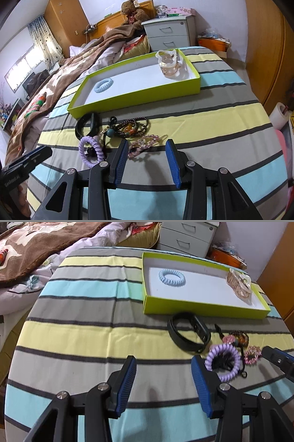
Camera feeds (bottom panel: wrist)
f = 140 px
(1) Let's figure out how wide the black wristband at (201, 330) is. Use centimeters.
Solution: 6.6 centimeters.
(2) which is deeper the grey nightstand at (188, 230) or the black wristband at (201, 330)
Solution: The grey nightstand.
